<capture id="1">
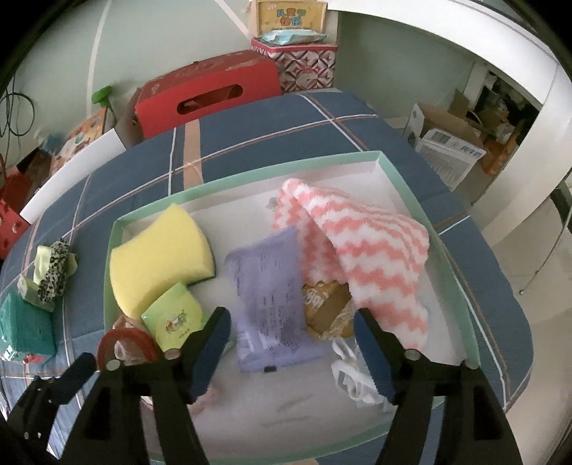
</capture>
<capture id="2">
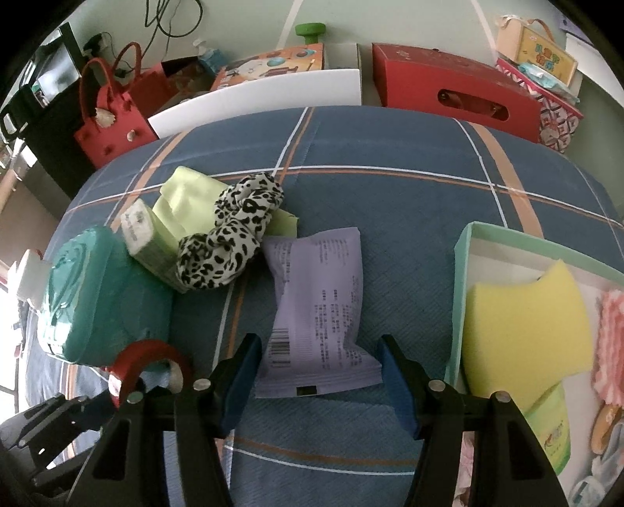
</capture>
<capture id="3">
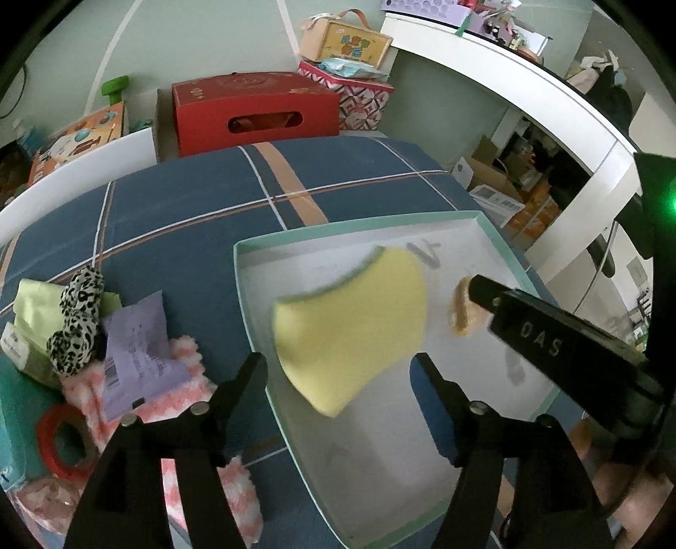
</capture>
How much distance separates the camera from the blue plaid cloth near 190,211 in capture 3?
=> 22.7 cm
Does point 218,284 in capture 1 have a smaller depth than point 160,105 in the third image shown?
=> yes
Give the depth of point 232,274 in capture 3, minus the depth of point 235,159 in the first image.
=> -4.4 cm
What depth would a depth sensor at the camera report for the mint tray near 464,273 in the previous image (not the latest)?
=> 10.4 cm
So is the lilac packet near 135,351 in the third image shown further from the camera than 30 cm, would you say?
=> no
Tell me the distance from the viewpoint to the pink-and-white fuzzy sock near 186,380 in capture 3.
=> 12.6 cm
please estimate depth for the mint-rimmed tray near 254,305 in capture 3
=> 18.8 cm
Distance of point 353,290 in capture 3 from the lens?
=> 20.6 cm
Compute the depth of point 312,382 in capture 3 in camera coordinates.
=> 16.0 cm
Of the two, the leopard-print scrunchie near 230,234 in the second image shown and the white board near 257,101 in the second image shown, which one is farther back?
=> the white board
